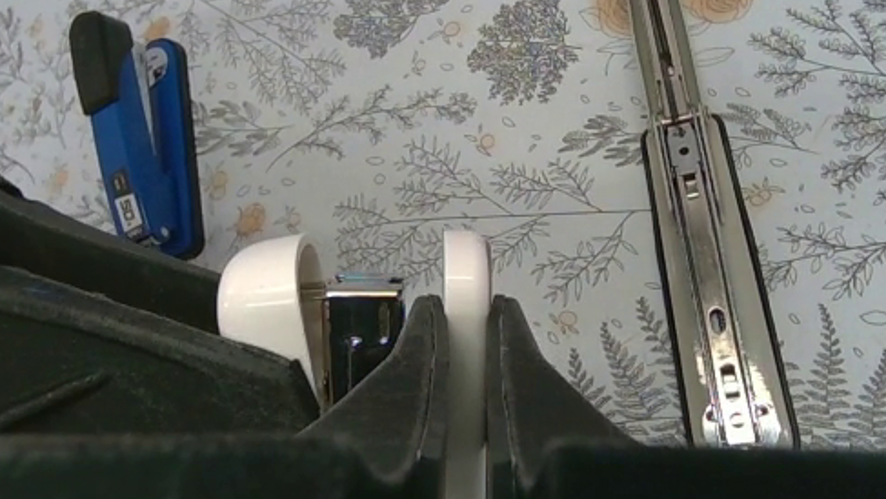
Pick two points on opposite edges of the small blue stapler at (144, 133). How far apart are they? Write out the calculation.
Physical size ≈ 5.5 cm
Edges: (94, 139), (192, 129)
Apparent size = √((192 - 94)² + (139 - 129)²) = 99 px
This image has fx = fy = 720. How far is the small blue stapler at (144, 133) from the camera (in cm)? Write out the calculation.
Depth = focal length · physical size / apparent size = 720 · 5.5 / 99 = 40.0 cm
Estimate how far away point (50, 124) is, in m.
0.496
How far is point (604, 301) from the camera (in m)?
0.317
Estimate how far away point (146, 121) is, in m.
0.415
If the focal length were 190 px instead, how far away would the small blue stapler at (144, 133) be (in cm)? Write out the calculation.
Depth = focal length · physical size / apparent size = 190 · 5.5 / 99 = 10.6 cm
